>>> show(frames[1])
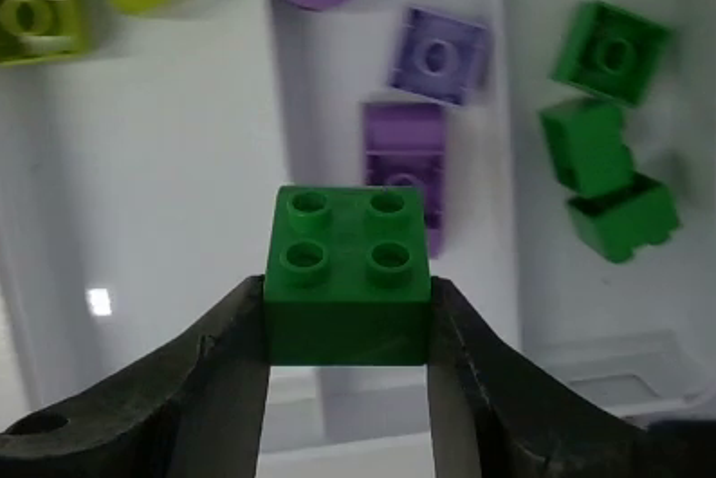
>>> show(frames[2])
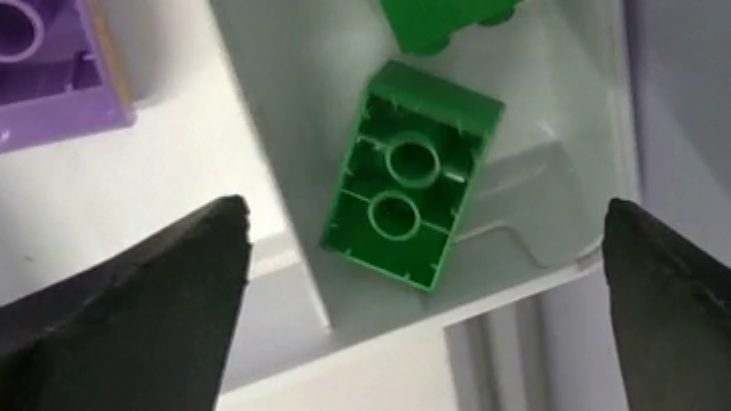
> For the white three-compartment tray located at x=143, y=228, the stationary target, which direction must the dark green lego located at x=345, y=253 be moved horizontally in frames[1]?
left
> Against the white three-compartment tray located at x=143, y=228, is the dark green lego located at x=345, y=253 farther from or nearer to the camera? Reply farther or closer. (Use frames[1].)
closer
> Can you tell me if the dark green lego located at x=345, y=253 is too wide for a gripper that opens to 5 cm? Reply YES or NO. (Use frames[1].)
NO
